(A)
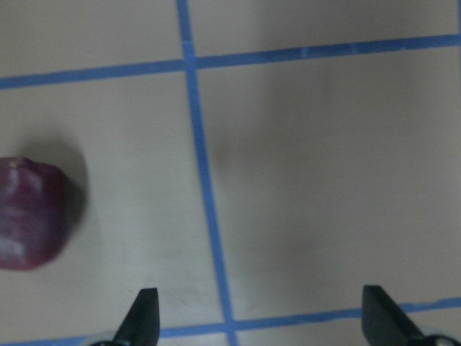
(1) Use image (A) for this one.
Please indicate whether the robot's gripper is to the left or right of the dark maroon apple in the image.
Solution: right
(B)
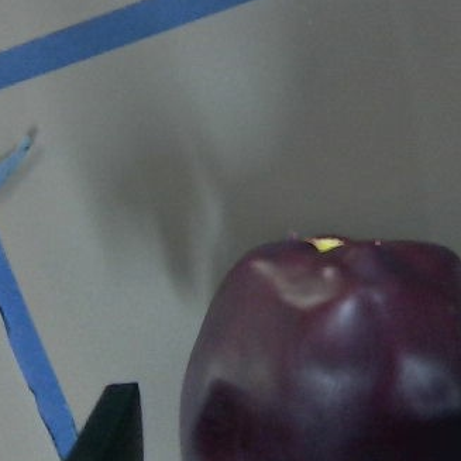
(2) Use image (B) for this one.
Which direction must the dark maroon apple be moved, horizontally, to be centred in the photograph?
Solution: left
